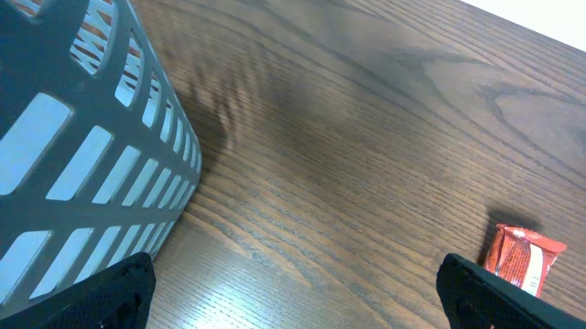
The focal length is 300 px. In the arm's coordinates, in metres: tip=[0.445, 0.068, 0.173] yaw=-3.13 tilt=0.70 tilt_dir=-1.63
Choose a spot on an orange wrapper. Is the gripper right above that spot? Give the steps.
Orange wrapper: pixel (524, 251)
Going straight down, the gripper lands at: (281, 250)
Offset right in the picture: about 0.200 m
Offset up in the picture: about 0.001 m
Picture right, in the arm's axes = (cos(yaw), sin(yaw)) = (cos(-3.13), sin(-3.13)) = (-1.000, -0.012)
Picture up, in the arm's axes = (-sin(yaw), cos(yaw)) = (0.012, -1.000)
Move = offset right * picture right + offset up * picture up = 0.200 * (-1.000, -0.012) + 0.001 * (0.012, -1.000) = (-0.200, -0.003) m
Target = tip + move = (0.445, 0.068) + (-0.200, -0.003) = (0.245, 0.065) m
Length of the move = sqrt((-0.200)^2 + (-0.003)^2) = 0.200 m
Lined up (within 0.02 m)? 0.200 >= 0.02, so no
